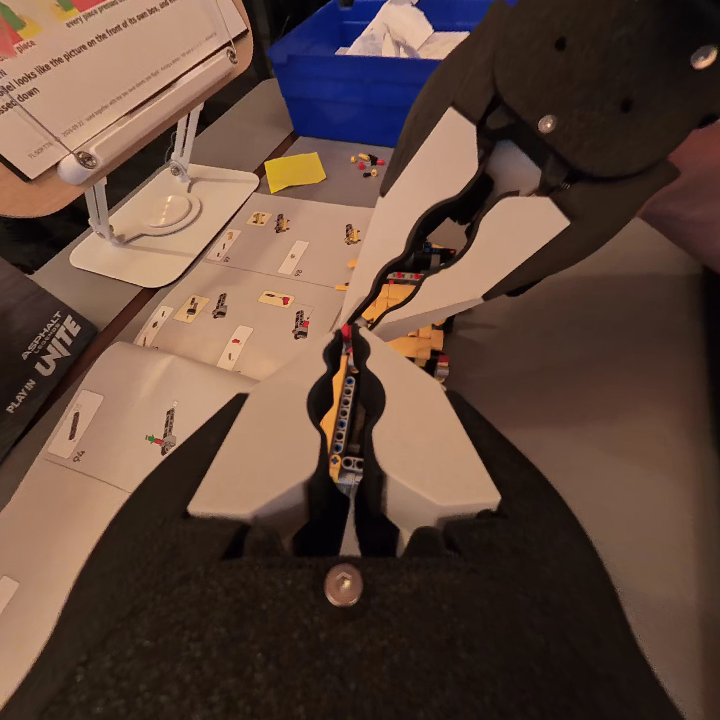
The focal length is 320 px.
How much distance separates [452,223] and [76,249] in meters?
0.46

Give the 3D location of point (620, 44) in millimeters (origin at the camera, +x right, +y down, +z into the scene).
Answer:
(83, -101, 106)

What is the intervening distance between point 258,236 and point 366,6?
0.43 metres

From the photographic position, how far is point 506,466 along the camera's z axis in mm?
74

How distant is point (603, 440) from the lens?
9.38 inches

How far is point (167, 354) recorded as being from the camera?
0.28m

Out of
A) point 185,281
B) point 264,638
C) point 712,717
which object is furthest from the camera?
point 185,281

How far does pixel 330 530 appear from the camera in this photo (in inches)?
8.61

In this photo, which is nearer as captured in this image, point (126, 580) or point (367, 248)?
point (126, 580)

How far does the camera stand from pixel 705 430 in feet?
0.78

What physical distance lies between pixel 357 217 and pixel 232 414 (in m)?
0.35

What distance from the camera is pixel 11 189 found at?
21.8 cm

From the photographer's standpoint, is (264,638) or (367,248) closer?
(264,638)

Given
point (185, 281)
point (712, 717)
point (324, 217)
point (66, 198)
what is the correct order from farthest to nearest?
point (324, 217) → point (185, 281) → point (66, 198) → point (712, 717)

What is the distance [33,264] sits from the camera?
4.376ft

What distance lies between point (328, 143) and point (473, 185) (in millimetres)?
444

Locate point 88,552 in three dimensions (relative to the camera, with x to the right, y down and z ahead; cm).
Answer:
(-19.0, 13.4, 21.8)

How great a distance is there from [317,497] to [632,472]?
0.832 feet

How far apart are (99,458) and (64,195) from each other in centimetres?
20.5

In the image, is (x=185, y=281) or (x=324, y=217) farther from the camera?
(x=324, y=217)

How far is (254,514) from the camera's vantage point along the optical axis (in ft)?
0.21

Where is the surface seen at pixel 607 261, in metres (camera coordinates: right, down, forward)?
(0.242, -0.097, 0.323)

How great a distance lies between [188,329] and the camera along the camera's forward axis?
308 millimetres
